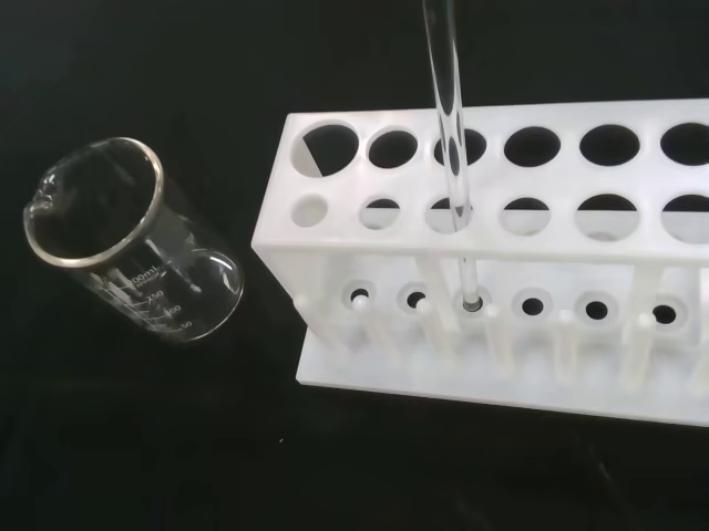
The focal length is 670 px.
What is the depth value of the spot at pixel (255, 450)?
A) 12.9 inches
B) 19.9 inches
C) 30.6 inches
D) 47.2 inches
A
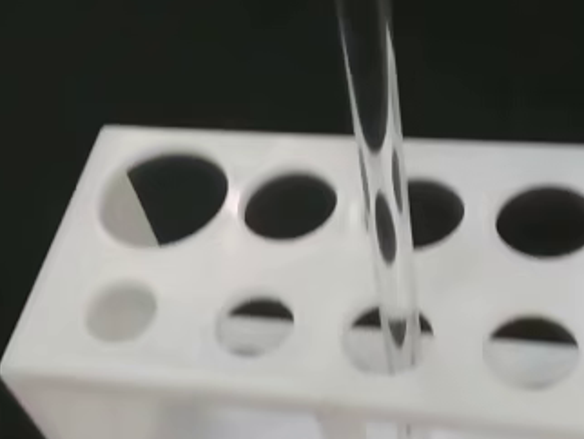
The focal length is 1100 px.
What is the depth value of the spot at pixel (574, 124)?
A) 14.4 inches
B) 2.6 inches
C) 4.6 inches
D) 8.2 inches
A
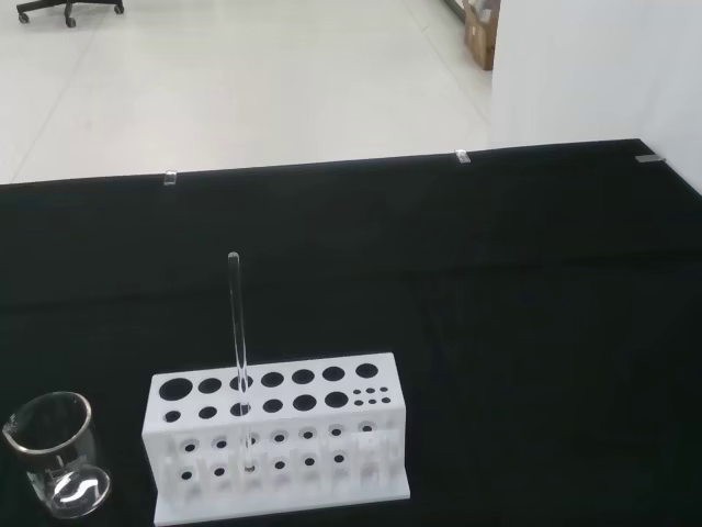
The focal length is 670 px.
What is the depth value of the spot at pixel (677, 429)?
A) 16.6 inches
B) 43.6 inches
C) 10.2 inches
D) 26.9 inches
D
